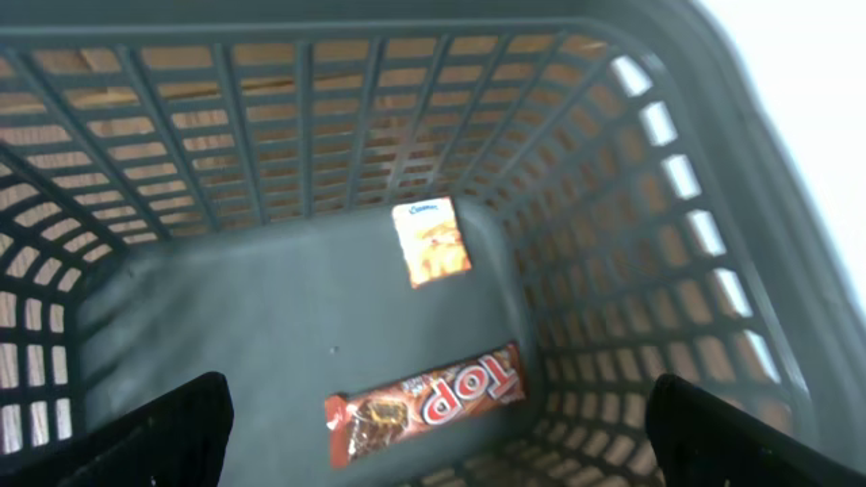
Distance from the claw tips to the red wrapper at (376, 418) is estimated at 28.1 centimeters.
